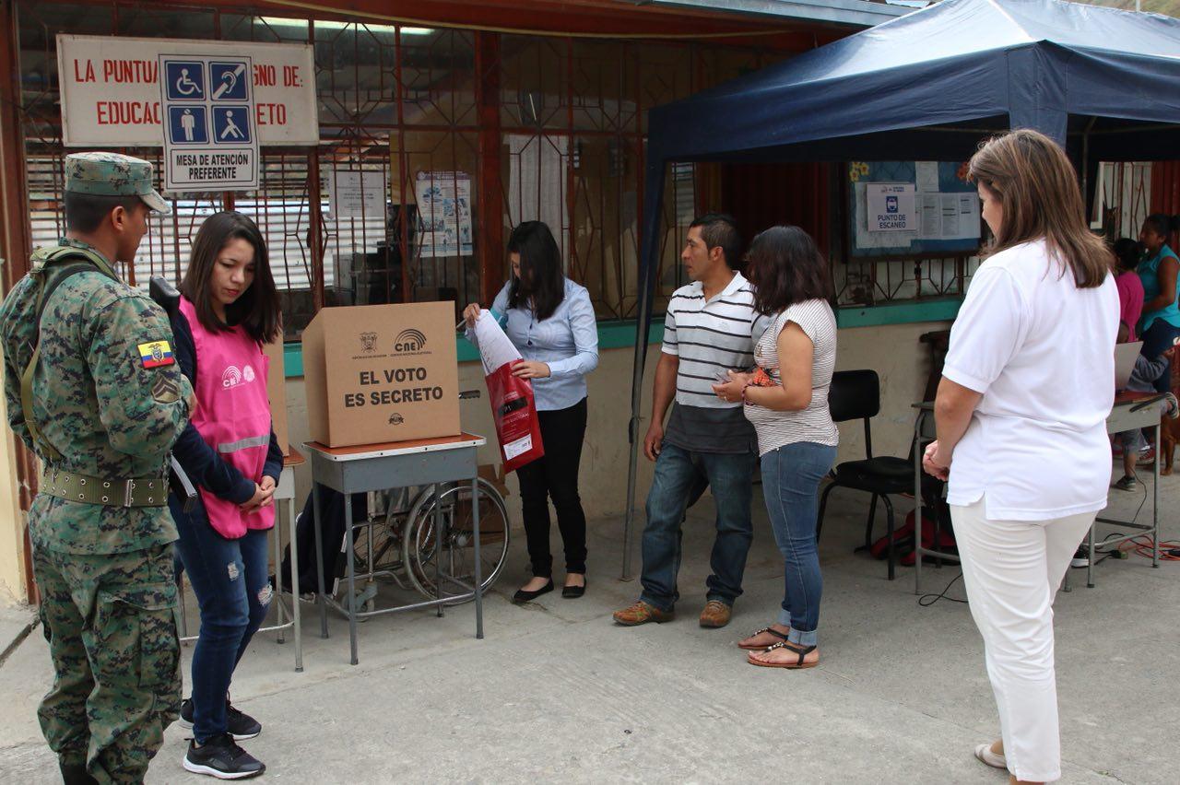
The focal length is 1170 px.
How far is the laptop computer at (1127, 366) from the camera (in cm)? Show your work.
Endpoints: (1124, 342), (1124, 389)
True span ≈ 21.3 cm
Span in the image = 389 − 342 = 47 px
Distance = focal length × true span ÷ span in the image = 1170 × 21.3 ÷ 47 = 530.2 cm
